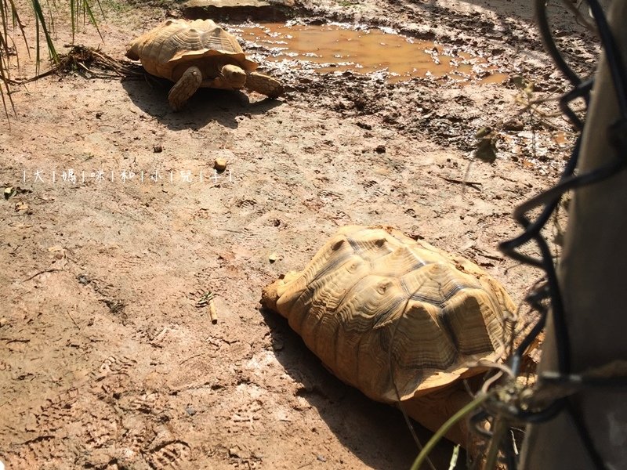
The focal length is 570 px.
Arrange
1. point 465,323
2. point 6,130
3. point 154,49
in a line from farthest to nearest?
point 154,49 → point 6,130 → point 465,323

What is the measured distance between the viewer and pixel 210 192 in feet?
12.5

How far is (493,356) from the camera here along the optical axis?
2.13 metres

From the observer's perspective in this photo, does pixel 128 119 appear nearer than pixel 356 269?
No

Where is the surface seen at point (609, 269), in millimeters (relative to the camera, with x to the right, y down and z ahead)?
(266, 31, 509)

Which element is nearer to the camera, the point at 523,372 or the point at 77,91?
the point at 523,372

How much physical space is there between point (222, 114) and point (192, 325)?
2.55m

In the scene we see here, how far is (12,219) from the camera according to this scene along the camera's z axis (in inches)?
131

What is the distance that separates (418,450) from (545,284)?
73.3 inches

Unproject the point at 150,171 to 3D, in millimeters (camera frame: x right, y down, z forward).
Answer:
(-1137, -446, 3965)

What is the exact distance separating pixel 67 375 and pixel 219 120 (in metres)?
2.80

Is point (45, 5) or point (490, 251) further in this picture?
point (45, 5)

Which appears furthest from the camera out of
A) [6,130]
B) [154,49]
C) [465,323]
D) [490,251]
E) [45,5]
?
[45,5]

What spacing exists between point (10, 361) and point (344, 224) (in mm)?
1972

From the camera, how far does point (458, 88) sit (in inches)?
209

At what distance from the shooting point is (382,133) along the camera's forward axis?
4582 millimetres

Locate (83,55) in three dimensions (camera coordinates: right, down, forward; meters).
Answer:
(-2.12, -1.66, 5.23)

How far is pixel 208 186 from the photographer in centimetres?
385

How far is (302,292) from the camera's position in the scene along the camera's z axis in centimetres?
257

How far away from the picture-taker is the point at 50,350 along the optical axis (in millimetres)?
2514

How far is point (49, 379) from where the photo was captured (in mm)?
2381

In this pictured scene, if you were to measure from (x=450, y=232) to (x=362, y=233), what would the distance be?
110 cm

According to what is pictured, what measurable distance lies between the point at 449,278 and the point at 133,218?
209cm
